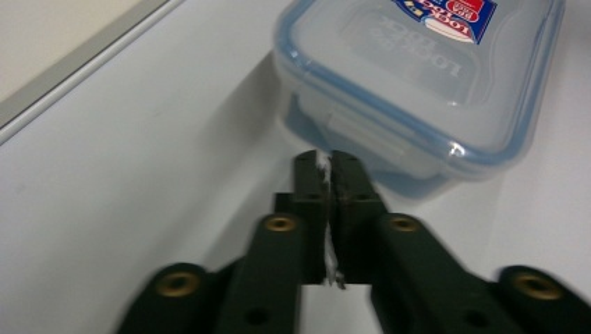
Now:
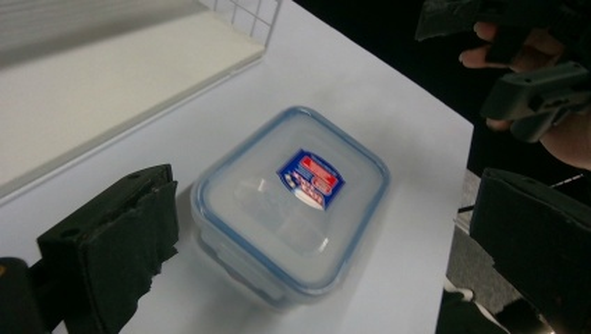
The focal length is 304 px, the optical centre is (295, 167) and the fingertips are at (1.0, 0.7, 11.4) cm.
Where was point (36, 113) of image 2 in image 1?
out of view
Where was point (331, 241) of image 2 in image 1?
[494, 87]
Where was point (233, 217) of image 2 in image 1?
[344, 64]
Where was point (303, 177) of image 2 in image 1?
[432, 2]
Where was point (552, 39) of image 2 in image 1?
out of view
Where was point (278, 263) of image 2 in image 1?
[428, 123]
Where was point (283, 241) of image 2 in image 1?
[425, 92]
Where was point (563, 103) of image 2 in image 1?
out of view
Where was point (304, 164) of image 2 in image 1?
out of view
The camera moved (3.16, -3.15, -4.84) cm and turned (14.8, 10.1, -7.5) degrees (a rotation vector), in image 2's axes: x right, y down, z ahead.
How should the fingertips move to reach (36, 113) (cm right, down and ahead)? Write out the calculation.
Match in image 1: out of view, so can't triangulate
Estimated depth ~ 18.7 cm
Right of the camera ~ -16.1 cm
Down from the camera ~ -3.4 cm
Offset = (right, down, depth) - fingertips = (-16.1, -3.4, 18.7) - (1.0, 0.7, 11.4) = (-17.1, -4.1, 7.3) cm
Between the fingers? no
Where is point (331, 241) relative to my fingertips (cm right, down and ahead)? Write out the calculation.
Match in image 1: (494, 87)
Lens distortion: small
Corrected for the turn = (494, 87) rotated by (-14.8, -10.1, 7.5) degrees = (424, 191)
Shift in x = 424 - 331 = 93 px
Pixels from centre = 424 - 295 = 129 px
Depth = (focal length * move right - pixels from centre * move ahead) / shift = (304 * 3.16 - 129 * (-4.84)) / 93 = (960.64 - (-624.36)) / 93 = 1585 / 93 = 17.0 cm
Right of the camera = (x - centre x) * depth / focal length = (331 - 295) * 17.0 / 304 = 2.0 cm
Down from the camera = (y - centre y) * depth / focal length = (241 - 167) * 17.0 / 304 = 4.1 cm
Offset = (right, down, depth) - fingertips = (2.0, 4.1, 17.0) - (1.0, 0.7, 11.4) = (1.0, 3.4, 5.6) cm
Between the fingers? no
